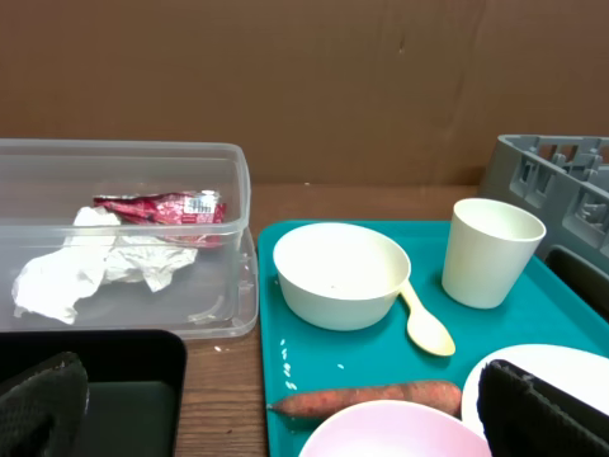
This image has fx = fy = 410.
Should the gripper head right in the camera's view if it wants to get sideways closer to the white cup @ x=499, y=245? Yes
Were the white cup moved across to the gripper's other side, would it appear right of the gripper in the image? No
